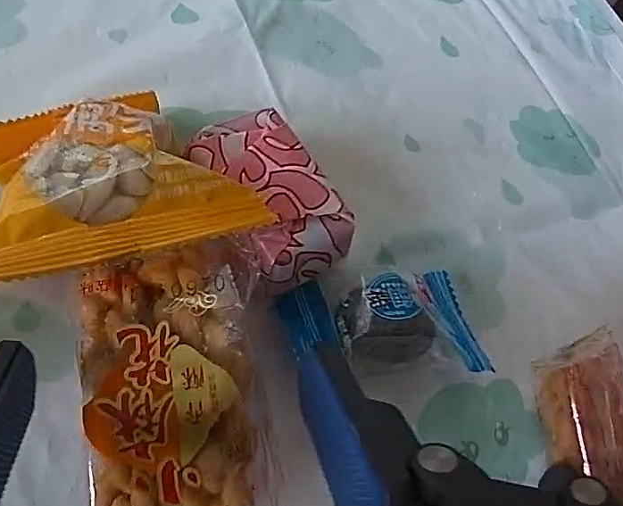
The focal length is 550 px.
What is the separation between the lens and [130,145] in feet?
0.410

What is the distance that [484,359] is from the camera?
162mm

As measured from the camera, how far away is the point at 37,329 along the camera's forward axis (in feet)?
0.436

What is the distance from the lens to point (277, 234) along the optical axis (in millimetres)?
145

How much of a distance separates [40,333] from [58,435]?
2.9 cm

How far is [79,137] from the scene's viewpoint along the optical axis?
12.3 centimetres

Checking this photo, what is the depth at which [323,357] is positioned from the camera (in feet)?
0.358

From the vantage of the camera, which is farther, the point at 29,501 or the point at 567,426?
the point at 567,426

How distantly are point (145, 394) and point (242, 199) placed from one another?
0.168 feet

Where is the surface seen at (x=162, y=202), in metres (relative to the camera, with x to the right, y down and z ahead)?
(-0.034, -0.011, 0.121)

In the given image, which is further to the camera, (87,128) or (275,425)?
(275,425)

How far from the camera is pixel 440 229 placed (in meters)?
0.202

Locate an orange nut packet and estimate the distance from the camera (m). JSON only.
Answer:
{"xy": [103, 186], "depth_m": 0.117}

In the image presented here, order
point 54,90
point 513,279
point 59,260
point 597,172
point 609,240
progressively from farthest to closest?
point 597,172 > point 609,240 > point 513,279 > point 54,90 > point 59,260

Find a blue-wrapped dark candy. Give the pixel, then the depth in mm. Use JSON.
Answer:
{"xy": [394, 324], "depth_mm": 151}

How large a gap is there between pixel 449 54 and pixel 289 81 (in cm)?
10.0

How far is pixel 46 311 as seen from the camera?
5.36 inches

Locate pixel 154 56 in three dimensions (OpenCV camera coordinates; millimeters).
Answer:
(-56, -74, 190)

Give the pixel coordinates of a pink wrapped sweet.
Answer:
[278, 194]

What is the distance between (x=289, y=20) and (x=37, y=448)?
0.195 metres
